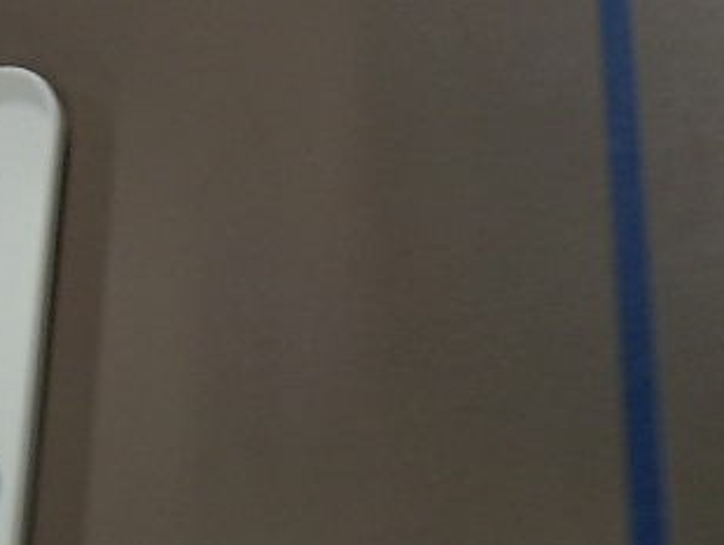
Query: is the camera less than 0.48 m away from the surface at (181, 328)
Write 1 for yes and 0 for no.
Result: 1
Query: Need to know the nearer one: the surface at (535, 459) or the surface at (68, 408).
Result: the surface at (535, 459)
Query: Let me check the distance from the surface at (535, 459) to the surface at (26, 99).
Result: 0.253 m
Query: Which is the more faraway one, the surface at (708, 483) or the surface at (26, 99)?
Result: the surface at (26, 99)
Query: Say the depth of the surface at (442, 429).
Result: 0.337 m
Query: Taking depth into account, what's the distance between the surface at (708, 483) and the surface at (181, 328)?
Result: 0.181 m
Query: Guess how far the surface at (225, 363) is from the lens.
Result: 0.370 m
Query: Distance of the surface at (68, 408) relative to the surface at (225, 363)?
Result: 0.063 m
